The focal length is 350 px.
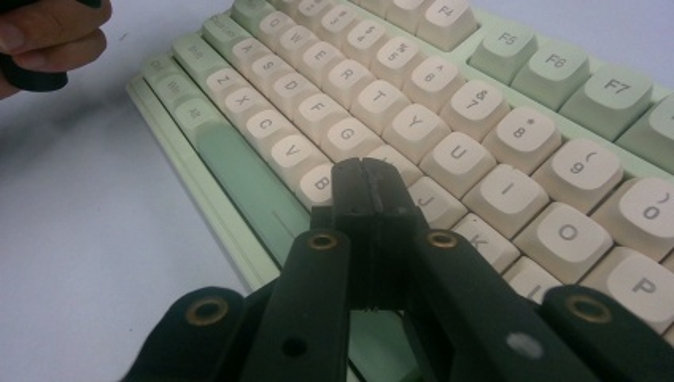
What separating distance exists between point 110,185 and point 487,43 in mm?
180

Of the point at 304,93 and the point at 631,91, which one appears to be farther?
the point at 304,93

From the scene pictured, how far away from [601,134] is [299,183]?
0.096m

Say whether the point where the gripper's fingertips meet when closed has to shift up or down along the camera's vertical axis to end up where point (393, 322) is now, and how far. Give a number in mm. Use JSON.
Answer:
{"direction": "down", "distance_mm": 22}

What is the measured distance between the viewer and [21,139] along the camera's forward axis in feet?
0.653

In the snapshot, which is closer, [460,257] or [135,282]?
[460,257]

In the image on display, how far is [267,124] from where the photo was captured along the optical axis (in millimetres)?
133

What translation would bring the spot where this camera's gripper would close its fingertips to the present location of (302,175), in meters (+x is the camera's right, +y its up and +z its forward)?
(-0.020, 0.014, 0.006)

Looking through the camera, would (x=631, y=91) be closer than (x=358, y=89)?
Yes

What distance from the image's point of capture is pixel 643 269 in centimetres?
8.4

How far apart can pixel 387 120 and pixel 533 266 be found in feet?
0.216

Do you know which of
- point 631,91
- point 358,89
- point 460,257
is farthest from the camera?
point 358,89

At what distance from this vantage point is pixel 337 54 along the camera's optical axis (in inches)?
5.61

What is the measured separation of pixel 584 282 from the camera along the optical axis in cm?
8.7

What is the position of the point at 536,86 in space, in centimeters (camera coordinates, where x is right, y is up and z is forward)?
(6.8, 3.5, 11.6)

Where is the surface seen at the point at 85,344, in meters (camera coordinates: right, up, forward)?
(-0.097, -0.059, 0.132)

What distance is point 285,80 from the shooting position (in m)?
0.142

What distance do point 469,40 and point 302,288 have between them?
0.405 ft

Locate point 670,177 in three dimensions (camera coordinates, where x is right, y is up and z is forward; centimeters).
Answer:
(9.4, 0.4, 9.6)

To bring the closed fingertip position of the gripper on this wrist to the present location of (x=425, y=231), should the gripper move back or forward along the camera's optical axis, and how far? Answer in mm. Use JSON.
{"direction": "back", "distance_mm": 36}

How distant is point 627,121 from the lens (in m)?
0.101

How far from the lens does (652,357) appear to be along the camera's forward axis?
0.049 m

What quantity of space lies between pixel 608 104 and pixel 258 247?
0.382ft

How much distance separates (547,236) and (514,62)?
2.50 inches

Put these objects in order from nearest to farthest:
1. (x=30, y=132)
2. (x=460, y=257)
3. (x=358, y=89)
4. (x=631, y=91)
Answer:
(x=460, y=257)
(x=631, y=91)
(x=358, y=89)
(x=30, y=132)

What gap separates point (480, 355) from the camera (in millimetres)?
48

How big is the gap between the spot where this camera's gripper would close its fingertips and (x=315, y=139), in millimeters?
36
